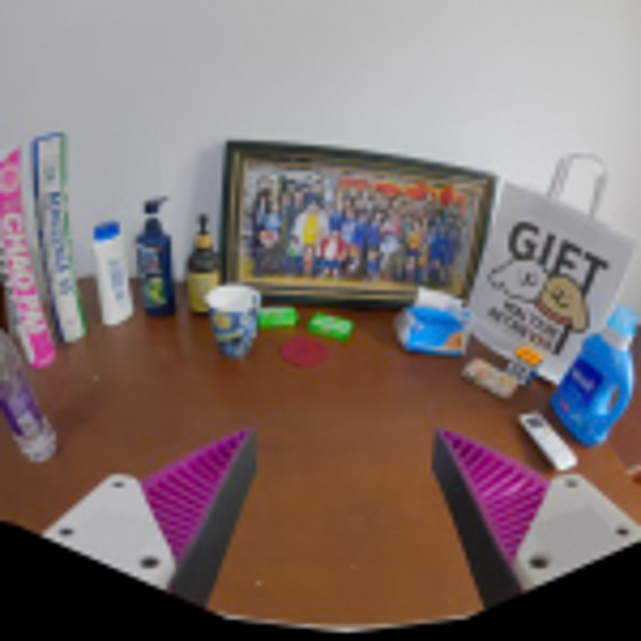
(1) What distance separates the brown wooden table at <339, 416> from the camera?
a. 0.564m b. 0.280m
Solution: a.
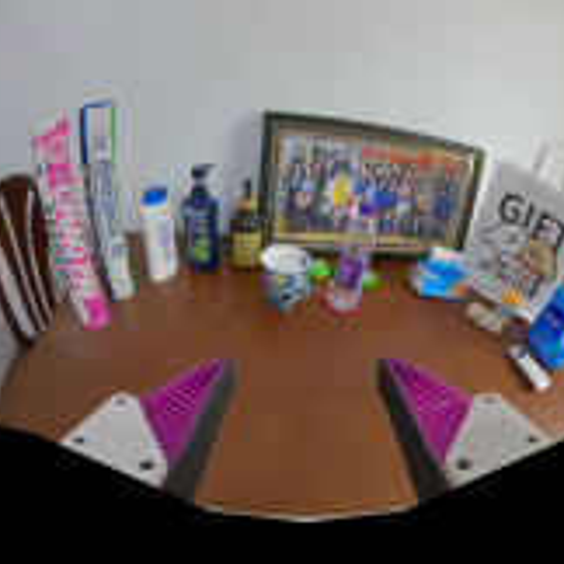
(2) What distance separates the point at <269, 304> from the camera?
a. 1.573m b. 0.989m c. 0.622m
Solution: c.
